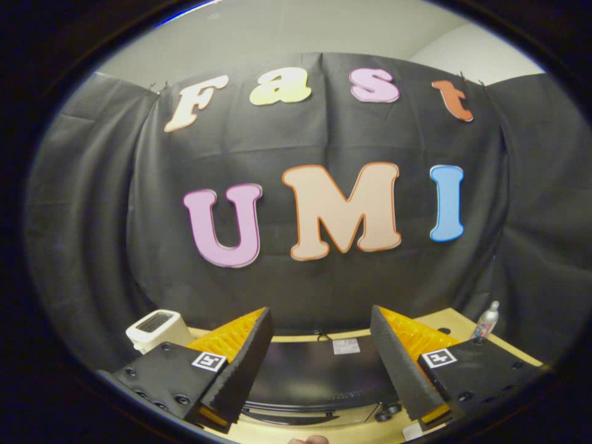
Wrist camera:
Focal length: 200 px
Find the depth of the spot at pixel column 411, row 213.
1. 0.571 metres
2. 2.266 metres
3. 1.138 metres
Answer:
1
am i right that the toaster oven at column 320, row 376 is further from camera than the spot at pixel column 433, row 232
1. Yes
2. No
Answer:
2
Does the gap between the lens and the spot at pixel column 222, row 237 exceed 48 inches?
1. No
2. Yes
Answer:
1
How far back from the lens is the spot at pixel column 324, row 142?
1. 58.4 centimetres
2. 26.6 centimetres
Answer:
1
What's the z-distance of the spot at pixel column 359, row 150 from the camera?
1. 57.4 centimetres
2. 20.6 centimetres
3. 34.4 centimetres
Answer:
1
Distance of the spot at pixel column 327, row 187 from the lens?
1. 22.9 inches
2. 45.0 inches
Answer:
1
